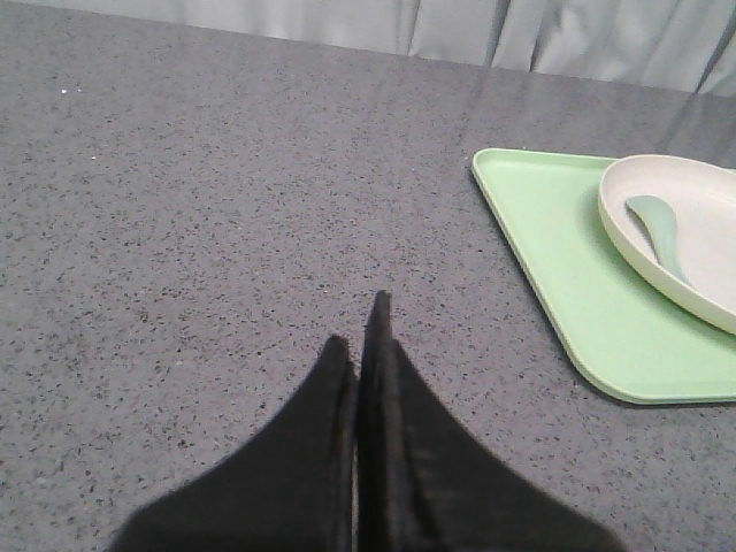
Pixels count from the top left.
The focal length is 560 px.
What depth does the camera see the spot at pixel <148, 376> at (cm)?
About 28.2 centimeters from the camera.
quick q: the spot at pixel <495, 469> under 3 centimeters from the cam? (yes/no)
No
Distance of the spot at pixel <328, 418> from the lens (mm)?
It's about 85 millimeters away.
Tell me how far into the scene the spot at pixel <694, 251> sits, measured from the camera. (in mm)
Maybe 465 millimeters.
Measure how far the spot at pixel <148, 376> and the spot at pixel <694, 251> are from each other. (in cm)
42.2 centimeters or so.
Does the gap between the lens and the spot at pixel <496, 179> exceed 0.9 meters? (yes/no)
No
